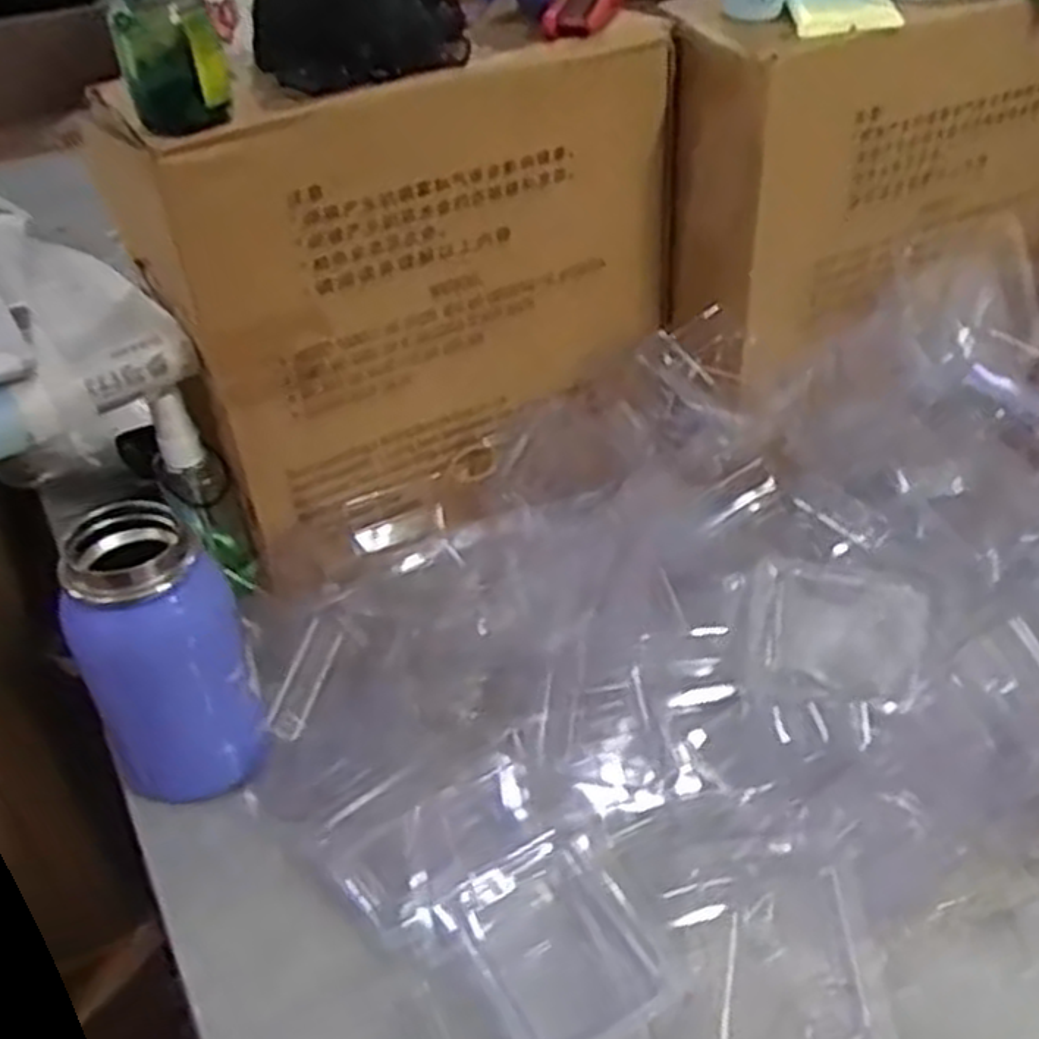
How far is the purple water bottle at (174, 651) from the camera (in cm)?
50.8
